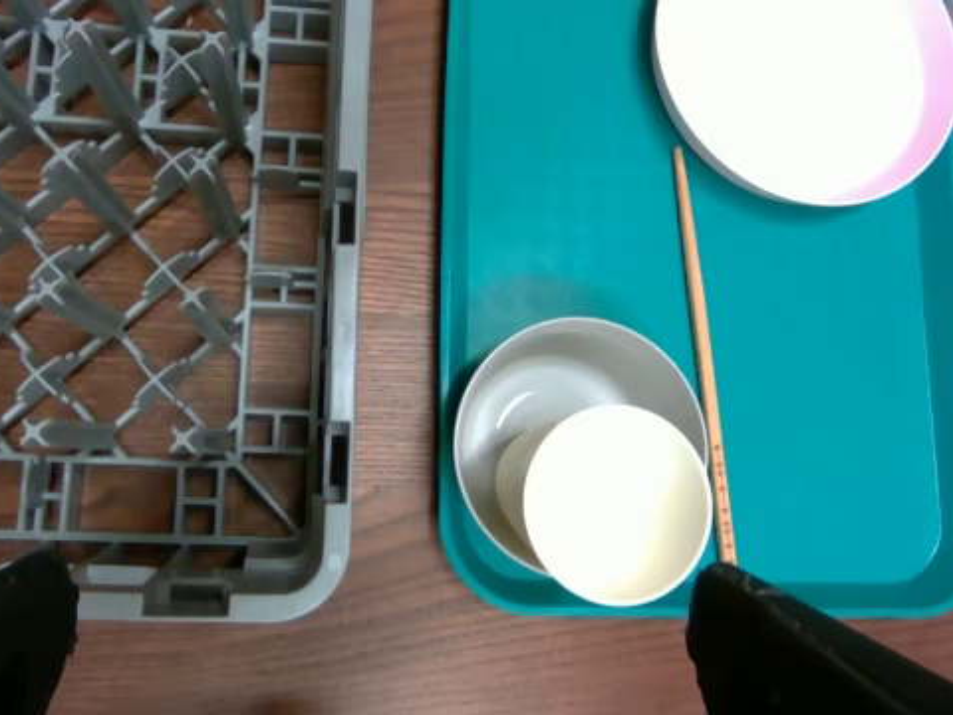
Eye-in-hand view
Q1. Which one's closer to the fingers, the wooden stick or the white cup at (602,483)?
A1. The white cup.

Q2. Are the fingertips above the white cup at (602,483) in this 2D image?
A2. No.

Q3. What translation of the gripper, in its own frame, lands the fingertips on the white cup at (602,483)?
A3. Right: 0.085 m, down: 0.081 m and forward: 0.133 m.

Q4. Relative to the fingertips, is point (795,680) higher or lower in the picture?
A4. Lower.

